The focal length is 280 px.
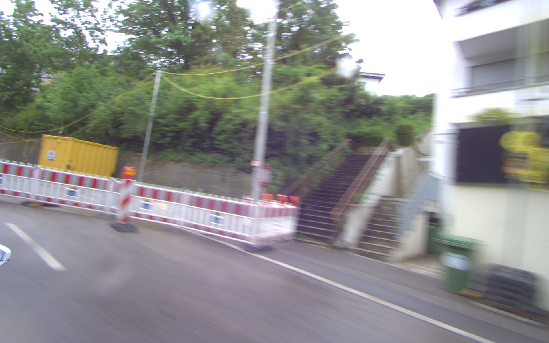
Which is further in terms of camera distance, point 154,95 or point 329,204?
point 154,95

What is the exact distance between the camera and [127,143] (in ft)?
51.1

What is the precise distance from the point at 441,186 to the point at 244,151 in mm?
7520

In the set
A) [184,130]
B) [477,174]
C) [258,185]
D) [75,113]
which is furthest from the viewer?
[75,113]

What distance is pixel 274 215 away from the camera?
7.26m

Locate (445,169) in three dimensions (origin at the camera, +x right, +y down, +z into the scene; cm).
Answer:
(645, -34, 1071)

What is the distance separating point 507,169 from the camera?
549 cm

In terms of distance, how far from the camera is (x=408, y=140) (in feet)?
50.7

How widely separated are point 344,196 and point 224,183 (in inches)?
186

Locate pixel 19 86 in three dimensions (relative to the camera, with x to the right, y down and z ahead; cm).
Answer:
(-1863, -650, 2049)

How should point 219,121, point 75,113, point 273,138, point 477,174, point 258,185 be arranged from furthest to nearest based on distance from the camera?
point 75,113, point 219,121, point 273,138, point 258,185, point 477,174

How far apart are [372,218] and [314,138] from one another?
529cm

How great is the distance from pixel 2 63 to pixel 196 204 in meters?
25.4

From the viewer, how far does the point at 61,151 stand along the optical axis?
12833mm

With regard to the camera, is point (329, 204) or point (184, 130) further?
point (184, 130)

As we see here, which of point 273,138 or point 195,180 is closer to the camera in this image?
point 273,138

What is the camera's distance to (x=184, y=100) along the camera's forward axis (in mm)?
12612

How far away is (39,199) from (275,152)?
723 centimetres

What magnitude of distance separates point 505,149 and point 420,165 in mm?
11705

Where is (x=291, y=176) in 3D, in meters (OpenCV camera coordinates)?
(0.62, -0.11, 10.91)

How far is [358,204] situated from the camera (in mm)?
9990

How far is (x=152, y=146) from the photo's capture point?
46.5 ft

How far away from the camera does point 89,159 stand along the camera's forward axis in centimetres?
1326
